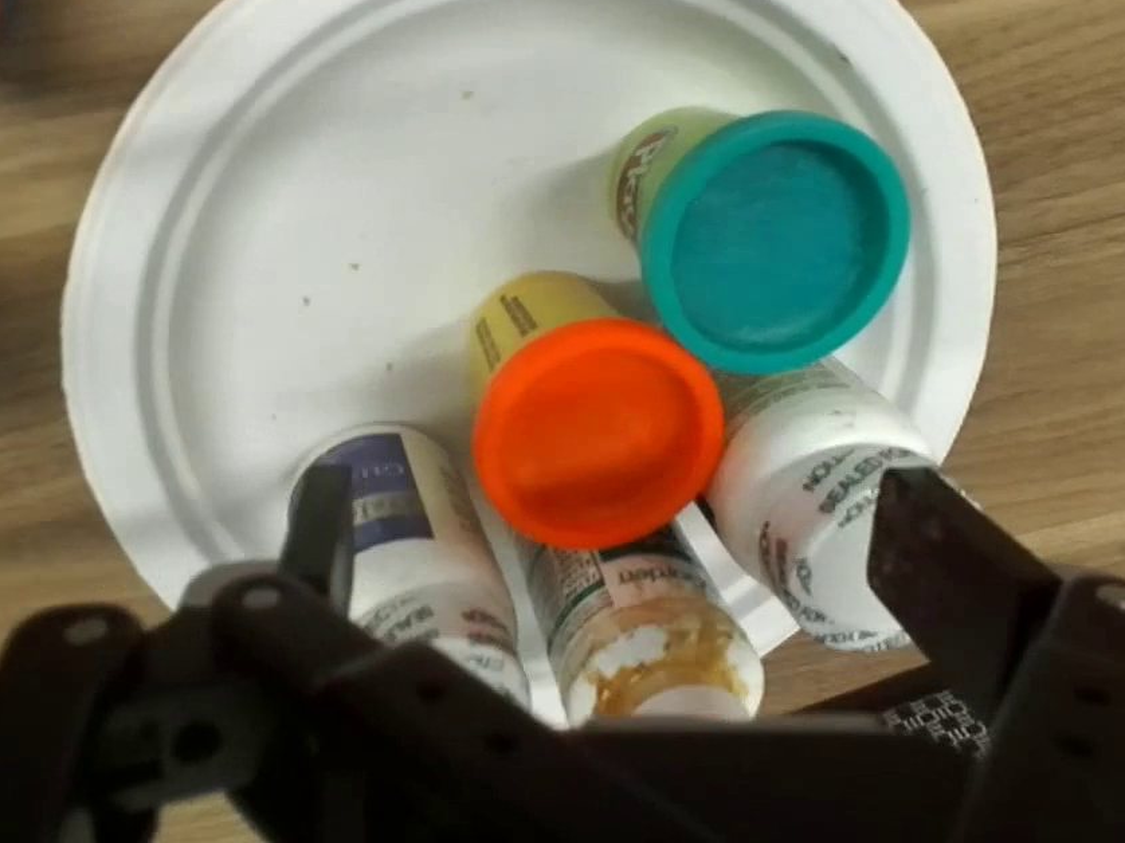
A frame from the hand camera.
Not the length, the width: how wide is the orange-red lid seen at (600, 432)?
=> Roughly 5.0 cm
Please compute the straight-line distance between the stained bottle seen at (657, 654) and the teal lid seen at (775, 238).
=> Roughly 8.5 cm
